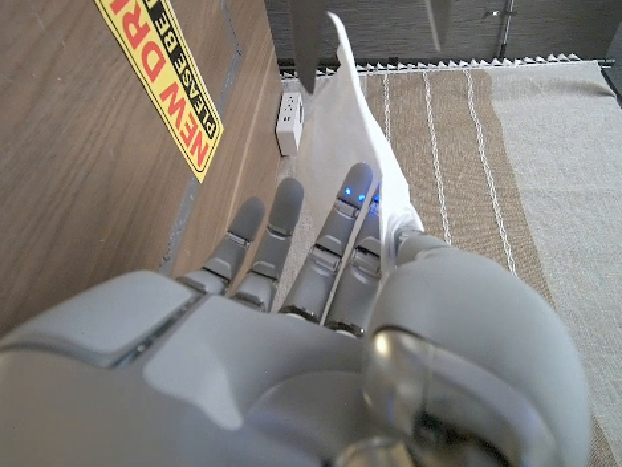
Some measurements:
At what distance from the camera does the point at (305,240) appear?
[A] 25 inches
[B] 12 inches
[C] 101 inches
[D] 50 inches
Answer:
A
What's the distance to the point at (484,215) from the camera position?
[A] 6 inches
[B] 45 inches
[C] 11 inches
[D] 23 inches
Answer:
D
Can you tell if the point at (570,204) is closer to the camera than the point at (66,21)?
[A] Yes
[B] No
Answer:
B
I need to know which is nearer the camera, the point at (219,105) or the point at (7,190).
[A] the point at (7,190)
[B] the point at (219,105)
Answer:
A
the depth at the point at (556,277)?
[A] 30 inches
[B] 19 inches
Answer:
B
